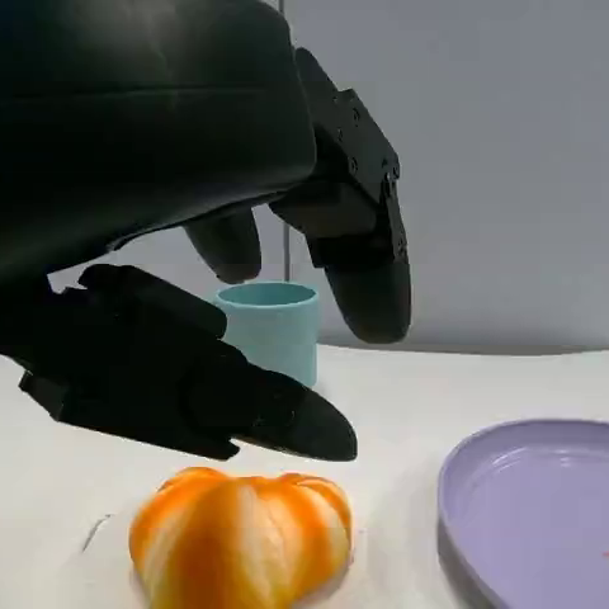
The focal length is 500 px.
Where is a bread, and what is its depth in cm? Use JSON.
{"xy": [242, 539], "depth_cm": 20.7}
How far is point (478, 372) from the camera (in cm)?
47.1
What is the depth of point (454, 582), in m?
0.236
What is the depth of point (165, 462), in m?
0.337
